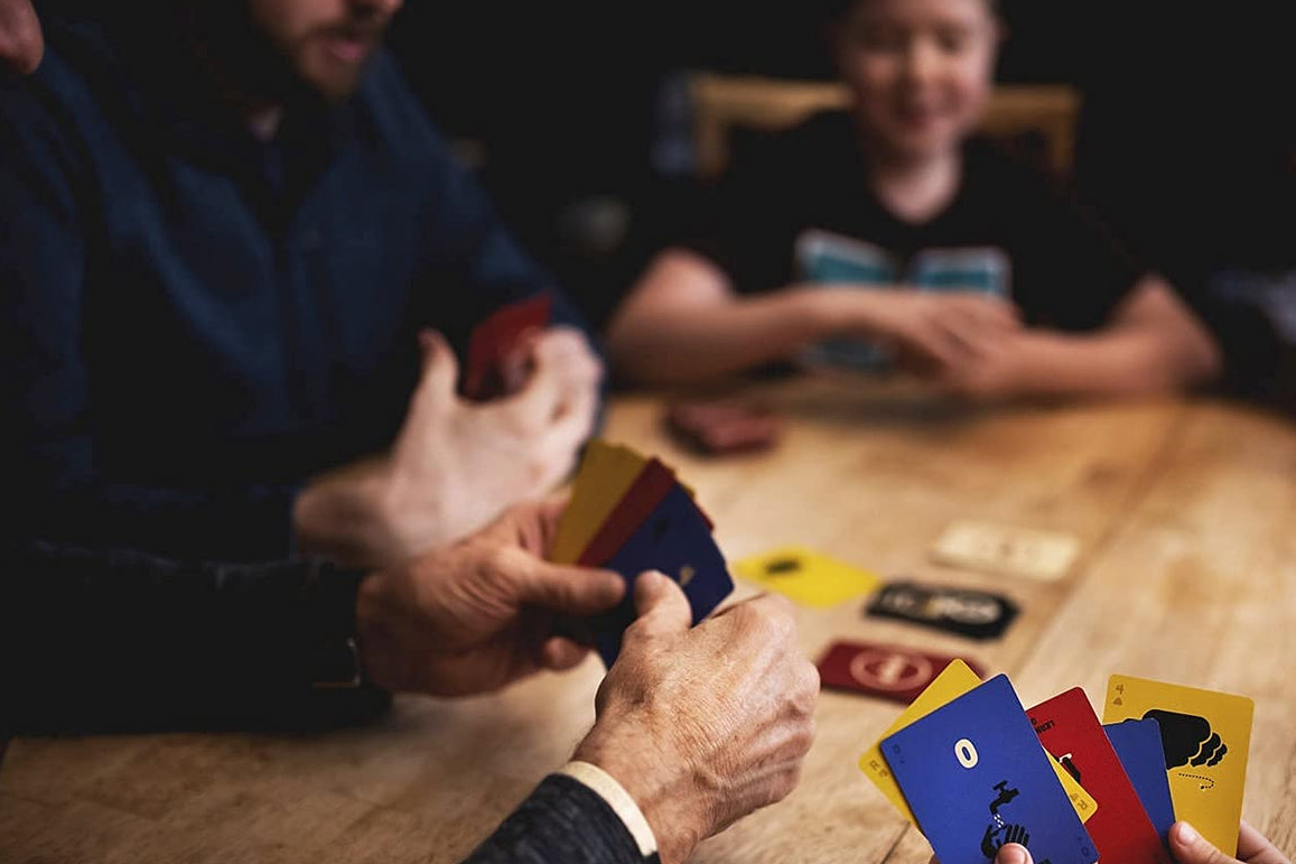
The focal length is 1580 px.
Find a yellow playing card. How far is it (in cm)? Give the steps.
Location: (934, 703)
Edge pixels: (887, 725), (1092, 798)
Size in the image = √((1092 - 887)² + (798 - 725)²) = 218 px
True size ≈ 9.0 cm
Depth = focal length × true size / size in the image = 1580 × 9.0 / 218 = 65.2 cm
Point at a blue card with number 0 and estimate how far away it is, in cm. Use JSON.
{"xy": [986, 790], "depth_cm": 63.7}
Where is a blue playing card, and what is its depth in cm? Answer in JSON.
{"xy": [1161, 813], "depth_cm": 64.0}
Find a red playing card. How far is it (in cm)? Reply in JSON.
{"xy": [1106, 825], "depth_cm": 64.2}
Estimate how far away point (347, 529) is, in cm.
96.3
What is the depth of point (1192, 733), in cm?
65.3
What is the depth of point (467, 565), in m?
0.793
